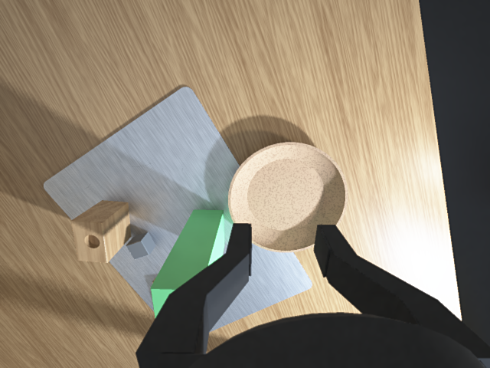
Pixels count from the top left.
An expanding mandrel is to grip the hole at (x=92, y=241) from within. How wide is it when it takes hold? 0.022 metres
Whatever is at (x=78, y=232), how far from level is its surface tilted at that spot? 0 deg
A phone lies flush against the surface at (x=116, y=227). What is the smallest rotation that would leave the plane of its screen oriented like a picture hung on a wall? 0 deg
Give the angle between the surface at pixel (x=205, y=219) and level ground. 90 deg
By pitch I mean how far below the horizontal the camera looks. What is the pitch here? 71 deg
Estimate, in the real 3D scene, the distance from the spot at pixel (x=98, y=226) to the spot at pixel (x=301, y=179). 0.297 metres
